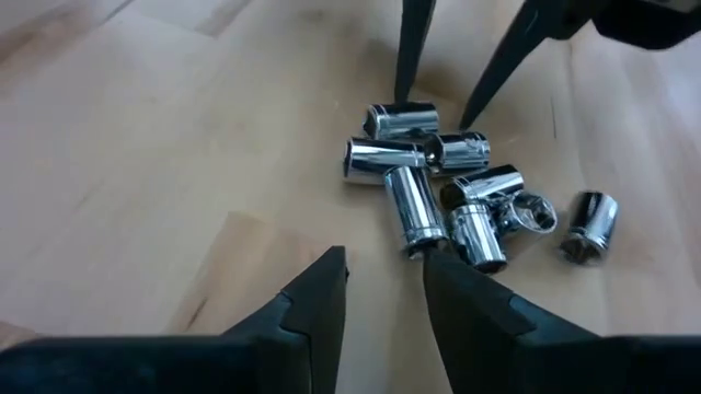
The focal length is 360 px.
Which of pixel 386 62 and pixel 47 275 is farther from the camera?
pixel 386 62

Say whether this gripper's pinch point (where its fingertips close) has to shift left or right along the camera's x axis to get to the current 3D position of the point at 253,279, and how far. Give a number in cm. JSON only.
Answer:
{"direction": "left", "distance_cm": 4.0}

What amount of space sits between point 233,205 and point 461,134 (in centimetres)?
8.8

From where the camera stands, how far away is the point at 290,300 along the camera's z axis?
71 millimetres

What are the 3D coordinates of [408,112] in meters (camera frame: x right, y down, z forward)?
(0.021, -0.034, 0.138)

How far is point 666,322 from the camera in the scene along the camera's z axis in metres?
0.128

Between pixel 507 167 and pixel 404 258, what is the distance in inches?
2.07

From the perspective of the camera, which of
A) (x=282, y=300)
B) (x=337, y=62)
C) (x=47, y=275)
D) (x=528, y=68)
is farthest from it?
(x=528, y=68)

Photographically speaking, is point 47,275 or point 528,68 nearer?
point 47,275

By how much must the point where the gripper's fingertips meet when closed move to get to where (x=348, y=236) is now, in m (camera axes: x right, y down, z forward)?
(-0.012, -0.007, 0.010)

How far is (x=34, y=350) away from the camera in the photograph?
3.5 cm

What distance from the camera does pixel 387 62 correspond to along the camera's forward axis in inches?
6.91

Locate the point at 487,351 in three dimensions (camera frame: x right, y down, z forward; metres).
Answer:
(0.025, 0.028, 0.066)

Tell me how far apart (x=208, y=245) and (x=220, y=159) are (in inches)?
1.32

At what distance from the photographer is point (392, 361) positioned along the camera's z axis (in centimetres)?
10.1

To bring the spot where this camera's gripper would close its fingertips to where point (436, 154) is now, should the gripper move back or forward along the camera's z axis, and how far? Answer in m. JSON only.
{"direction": "forward", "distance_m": 0.023}

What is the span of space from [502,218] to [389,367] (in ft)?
0.202

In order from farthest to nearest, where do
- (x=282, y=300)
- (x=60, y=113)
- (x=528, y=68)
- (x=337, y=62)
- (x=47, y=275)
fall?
(x=528, y=68) → (x=337, y=62) → (x=60, y=113) → (x=47, y=275) → (x=282, y=300)

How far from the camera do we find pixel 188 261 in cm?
10.4

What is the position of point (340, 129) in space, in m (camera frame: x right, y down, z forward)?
(-0.006, -0.029, 0.145)

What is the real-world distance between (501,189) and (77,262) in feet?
0.439

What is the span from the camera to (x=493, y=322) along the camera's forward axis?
6.4cm

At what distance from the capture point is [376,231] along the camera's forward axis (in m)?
0.123

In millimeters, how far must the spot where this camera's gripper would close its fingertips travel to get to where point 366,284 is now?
10

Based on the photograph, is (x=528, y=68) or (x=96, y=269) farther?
(x=528, y=68)

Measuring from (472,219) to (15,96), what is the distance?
0.161 m

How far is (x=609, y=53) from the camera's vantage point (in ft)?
0.758
